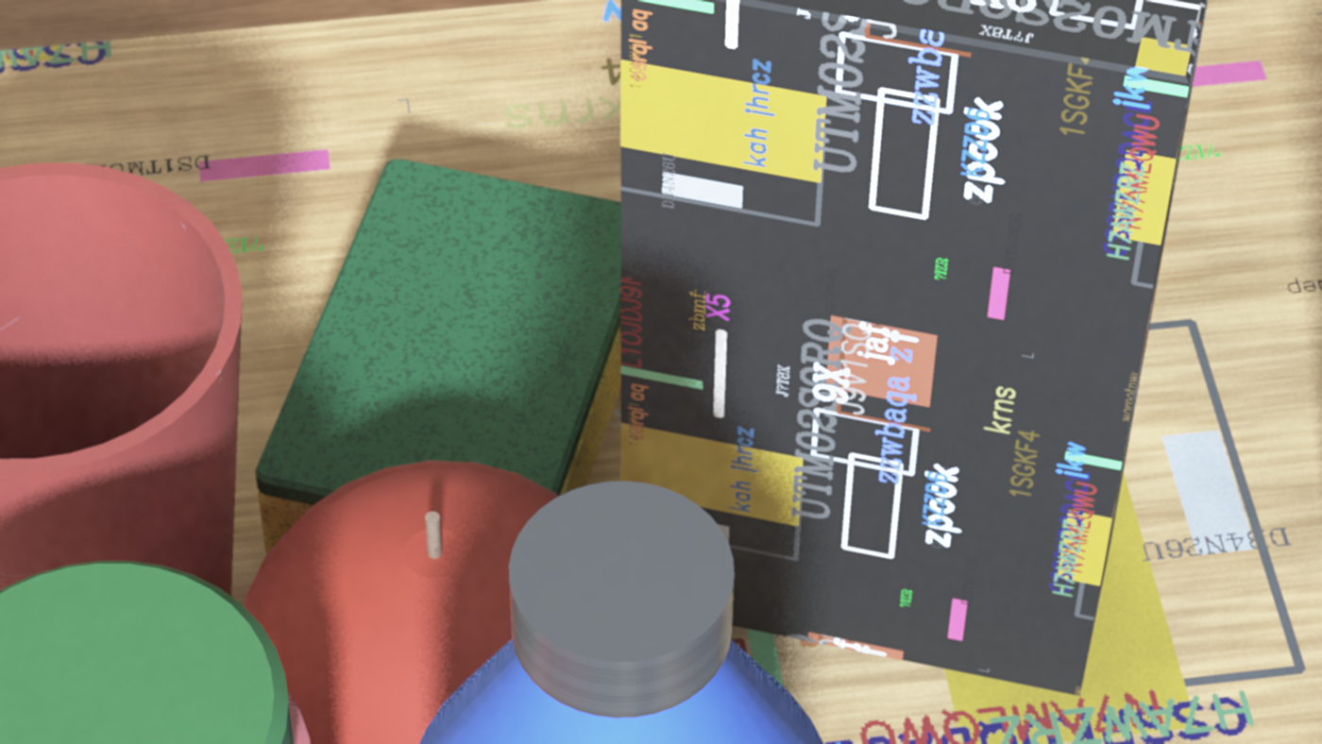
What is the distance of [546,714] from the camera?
0.473 metres

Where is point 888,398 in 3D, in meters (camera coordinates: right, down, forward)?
(0.041, 0.005, 0.620)

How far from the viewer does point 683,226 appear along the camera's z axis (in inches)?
23.55

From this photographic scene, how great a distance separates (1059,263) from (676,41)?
2.98 inches

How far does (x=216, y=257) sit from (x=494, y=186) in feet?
0.393

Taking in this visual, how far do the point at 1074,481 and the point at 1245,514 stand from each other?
91 millimetres

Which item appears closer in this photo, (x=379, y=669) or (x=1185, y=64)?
(x=1185, y=64)

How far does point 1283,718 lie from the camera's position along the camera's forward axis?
26.44 inches

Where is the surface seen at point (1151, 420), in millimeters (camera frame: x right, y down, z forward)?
(101, 10, 719)

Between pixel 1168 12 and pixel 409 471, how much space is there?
165 mm

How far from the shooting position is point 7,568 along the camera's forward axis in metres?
0.607

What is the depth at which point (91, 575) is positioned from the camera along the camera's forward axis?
53.4 cm

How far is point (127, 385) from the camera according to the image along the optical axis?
0.659 metres

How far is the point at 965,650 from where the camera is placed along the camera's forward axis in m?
0.671

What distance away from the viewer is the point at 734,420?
25.00 inches

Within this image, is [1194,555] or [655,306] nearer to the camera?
[655,306]

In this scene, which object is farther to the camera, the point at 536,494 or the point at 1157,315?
the point at 1157,315
